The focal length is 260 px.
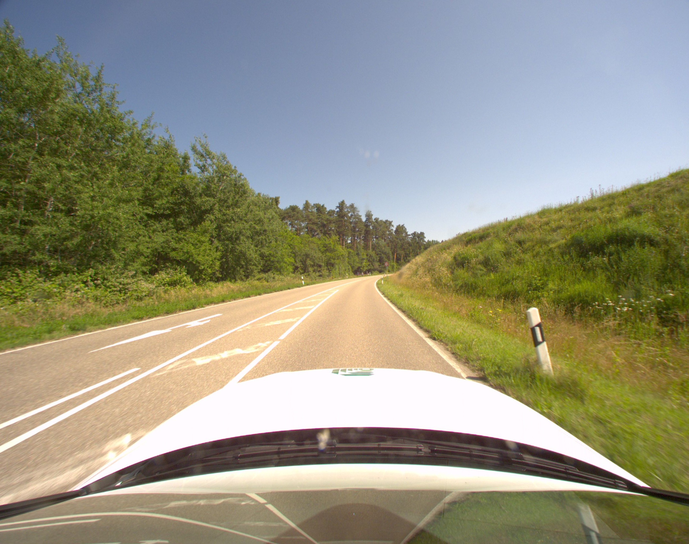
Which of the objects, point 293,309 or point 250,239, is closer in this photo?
point 293,309

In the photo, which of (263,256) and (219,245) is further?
(263,256)

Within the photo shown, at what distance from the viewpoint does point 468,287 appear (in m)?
17.1

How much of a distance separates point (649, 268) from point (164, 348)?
593 inches

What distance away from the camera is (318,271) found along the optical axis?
51198 mm

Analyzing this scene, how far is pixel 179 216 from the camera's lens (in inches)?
1036

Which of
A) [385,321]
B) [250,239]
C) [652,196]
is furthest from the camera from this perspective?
[250,239]

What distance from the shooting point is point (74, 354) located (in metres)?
4.95

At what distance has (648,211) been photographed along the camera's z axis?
12.0 metres

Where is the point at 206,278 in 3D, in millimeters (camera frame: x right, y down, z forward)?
(-11174, 605, 20191)

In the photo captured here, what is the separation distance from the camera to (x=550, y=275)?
1242 cm

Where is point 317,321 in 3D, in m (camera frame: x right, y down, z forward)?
(-0.97, 1.56, 7.92)

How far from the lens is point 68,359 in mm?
4690

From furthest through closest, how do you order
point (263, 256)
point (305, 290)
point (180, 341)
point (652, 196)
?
point (263, 256) → point (305, 290) → point (652, 196) → point (180, 341)

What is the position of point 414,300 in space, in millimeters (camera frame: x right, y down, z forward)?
(3077, 1385, 12139)

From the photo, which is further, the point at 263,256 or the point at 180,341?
the point at 263,256

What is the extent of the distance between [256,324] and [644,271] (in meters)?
13.1

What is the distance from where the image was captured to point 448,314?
8.91 m

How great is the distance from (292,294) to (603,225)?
18.0m

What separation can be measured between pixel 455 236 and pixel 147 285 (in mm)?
33285

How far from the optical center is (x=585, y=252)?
12.3m

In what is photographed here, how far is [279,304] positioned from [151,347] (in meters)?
7.13

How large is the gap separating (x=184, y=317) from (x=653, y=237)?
18.1 metres
